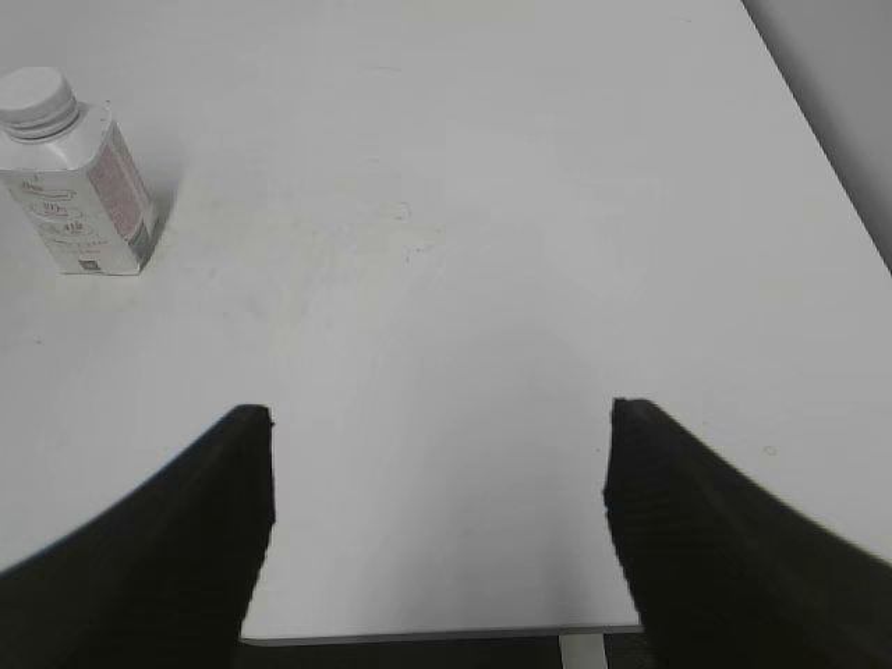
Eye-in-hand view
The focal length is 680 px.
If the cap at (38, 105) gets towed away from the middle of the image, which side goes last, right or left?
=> Right
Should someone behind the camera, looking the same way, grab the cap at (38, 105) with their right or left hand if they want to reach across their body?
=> Right
